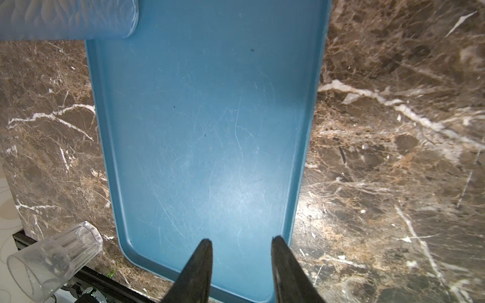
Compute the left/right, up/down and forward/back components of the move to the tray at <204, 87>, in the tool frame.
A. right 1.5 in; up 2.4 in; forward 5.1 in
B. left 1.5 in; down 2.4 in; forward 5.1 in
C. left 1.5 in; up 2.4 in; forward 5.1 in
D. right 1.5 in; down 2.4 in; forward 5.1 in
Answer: C. left 1.5 in; up 2.4 in; forward 5.1 in
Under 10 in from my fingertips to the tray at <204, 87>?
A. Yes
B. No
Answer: A. Yes
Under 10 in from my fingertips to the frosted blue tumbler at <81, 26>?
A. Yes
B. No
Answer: A. Yes
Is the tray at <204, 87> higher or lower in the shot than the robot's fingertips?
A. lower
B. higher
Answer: B. higher
